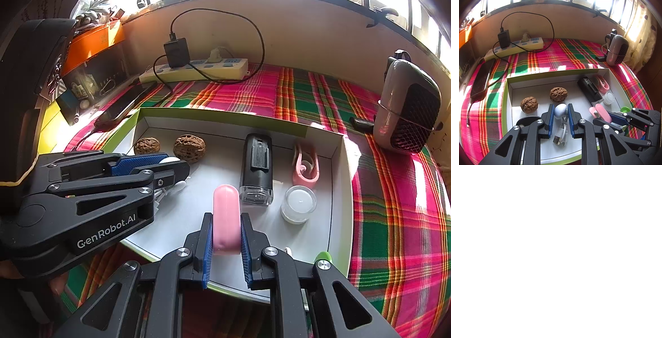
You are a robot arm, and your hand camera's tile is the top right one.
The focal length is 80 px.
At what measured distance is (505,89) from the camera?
109mm

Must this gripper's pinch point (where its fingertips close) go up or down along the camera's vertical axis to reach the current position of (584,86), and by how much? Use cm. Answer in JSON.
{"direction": "up", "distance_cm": 3.4}

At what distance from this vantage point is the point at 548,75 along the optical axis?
0.145 meters

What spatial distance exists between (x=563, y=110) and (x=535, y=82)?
0.257 ft

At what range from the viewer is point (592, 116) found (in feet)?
0.440

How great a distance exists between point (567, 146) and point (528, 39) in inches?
14.20

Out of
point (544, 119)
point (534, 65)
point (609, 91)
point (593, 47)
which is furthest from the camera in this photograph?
point (593, 47)

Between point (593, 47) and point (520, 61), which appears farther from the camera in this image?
point (593, 47)

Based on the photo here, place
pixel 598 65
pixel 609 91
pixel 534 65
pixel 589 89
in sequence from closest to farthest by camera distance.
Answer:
1. pixel 589 89
2. pixel 609 91
3. pixel 534 65
4. pixel 598 65

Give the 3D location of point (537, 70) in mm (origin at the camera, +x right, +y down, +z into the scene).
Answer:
(-57, -41, 187)

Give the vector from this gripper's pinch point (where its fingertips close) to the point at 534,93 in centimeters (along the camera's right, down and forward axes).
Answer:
(-4.9, -2.1, 1.6)

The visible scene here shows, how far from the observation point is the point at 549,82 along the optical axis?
158mm

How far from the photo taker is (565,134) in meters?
0.101

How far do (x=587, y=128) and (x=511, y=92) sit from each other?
14.4 centimetres

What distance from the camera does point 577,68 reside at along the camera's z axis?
0.213 meters

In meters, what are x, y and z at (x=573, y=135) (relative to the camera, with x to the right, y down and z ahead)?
(0.013, 0.048, 0.065)

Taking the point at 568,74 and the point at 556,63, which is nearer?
the point at 568,74

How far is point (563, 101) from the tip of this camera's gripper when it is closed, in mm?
17

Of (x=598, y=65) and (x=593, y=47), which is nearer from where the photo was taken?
(x=598, y=65)

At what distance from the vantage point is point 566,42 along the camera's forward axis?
331mm

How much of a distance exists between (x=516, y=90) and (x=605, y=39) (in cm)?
37.9

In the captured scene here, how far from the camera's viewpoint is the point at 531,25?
263 mm

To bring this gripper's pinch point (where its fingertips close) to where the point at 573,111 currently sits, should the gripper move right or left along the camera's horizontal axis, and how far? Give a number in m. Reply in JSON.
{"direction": "right", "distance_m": 0.017}

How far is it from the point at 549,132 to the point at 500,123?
110mm

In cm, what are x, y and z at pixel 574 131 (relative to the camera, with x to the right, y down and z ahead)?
(1.4, 4.5, 6.8)

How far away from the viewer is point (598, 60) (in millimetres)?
267

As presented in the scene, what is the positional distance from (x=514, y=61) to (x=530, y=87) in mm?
129
